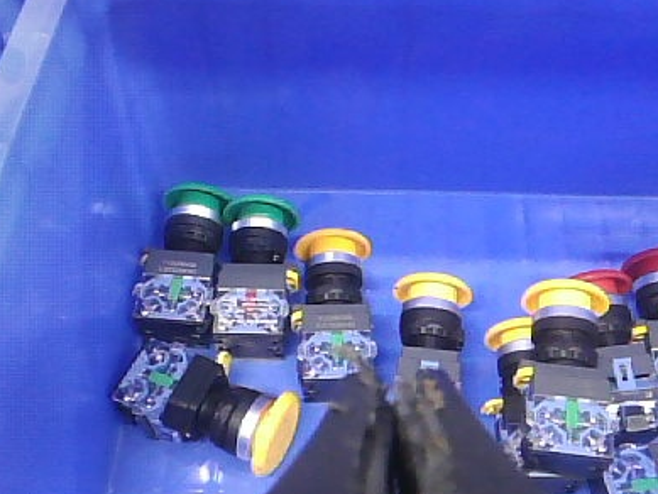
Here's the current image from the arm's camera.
1. Is the spot at <65, 119> nearer the camera than the spot at <628, 170>, or is it the reverse?
the spot at <65, 119>
2. Along the viewing direction, how far away is the spot at <246, 310>? Roughly is fine. Don't use digits.
fifteen inches
3. what is distance between the spot at <611, 335> and the spot at <378, 127>
Roughly is fine. Don't use digits.
six inches
4. How far into the scene is the spot at <611, 335>, counting from the camera? Roughly is fine. Don't use digits.
fifteen inches
5. Which is further into the scene, the spot at <378, 127> or the spot at <488, 4>?
the spot at <378, 127>
